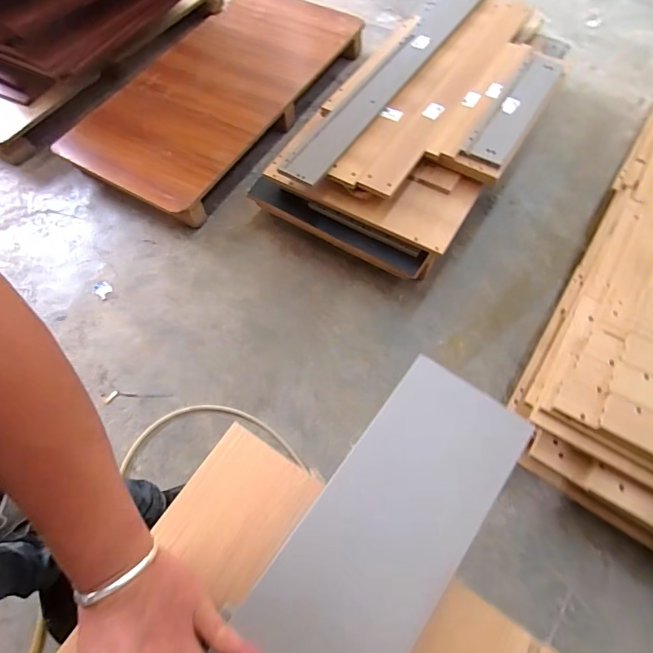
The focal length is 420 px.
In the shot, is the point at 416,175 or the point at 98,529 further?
the point at 416,175

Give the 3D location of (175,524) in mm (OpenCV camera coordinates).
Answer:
(-139, 183, 386)

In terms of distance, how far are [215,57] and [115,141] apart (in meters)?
0.486

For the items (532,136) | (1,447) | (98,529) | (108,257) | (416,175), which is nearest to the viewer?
(1,447)

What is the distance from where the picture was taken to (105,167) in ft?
4.416

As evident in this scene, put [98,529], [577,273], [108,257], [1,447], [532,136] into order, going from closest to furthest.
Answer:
[1,447]
[98,529]
[577,273]
[108,257]
[532,136]

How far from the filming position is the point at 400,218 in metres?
1.140

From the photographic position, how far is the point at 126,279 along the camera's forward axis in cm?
128.8

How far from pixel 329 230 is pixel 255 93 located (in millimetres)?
649

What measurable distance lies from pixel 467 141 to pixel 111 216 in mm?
1127

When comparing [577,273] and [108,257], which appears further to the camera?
[108,257]

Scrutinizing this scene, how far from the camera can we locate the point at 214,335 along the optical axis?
1.204 m

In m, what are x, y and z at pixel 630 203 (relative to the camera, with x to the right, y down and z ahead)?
(0.775, -0.312, 1.063)

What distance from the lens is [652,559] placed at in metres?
0.916

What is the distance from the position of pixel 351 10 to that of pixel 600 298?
161.0 centimetres

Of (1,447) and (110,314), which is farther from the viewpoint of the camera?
(110,314)

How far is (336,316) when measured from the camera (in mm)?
1218

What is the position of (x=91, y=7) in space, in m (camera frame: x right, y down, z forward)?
(-0.809, -1.097, 1.438)

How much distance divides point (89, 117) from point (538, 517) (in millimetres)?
1834

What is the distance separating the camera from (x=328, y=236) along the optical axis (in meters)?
1.206

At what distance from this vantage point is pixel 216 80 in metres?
1.458

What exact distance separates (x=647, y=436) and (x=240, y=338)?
3.140 ft

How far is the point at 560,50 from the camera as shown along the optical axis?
1473 mm
